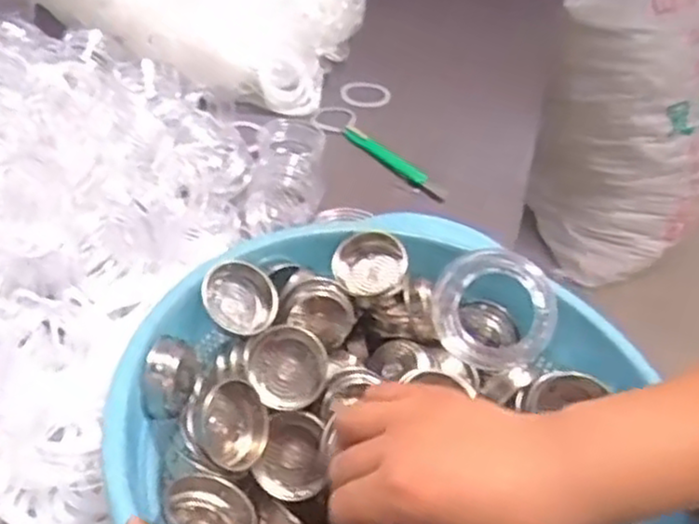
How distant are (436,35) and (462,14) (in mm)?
72

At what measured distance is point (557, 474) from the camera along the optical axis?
0.323m

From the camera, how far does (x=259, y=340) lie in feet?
1.365

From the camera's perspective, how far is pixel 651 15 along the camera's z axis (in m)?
1.430

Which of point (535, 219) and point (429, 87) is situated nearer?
point (429, 87)

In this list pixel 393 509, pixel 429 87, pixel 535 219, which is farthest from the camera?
pixel 535 219

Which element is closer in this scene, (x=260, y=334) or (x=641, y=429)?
(x=641, y=429)

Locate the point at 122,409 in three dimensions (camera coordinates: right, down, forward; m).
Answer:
(-0.110, 0.071, 0.349)

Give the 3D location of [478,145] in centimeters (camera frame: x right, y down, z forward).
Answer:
(29.7, -27.4, 171.7)

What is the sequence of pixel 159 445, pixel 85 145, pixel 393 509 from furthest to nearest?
pixel 85 145 > pixel 159 445 > pixel 393 509

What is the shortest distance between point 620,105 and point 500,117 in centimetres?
24.4

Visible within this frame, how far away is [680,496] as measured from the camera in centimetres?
32.6

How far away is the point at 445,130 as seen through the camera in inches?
67.10

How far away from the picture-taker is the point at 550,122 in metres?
1.632

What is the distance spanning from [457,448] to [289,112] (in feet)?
1.805

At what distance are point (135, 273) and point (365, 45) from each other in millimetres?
1159

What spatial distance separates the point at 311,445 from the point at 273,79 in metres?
0.491

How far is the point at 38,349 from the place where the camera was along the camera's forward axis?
47.3 cm

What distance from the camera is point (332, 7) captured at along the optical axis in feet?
2.851

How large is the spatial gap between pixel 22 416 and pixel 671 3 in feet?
4.641

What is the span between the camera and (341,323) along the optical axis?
45.5 cm

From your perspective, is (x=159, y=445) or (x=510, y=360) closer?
(x=159, y=445)

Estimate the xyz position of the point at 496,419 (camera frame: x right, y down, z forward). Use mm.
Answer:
(64, 69, 344)
